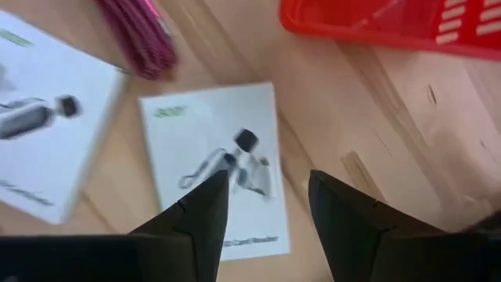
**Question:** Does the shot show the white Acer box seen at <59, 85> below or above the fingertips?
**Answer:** above

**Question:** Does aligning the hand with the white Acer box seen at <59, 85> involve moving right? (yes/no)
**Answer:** no

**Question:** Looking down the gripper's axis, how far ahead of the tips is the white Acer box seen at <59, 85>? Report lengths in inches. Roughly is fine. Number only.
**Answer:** 3

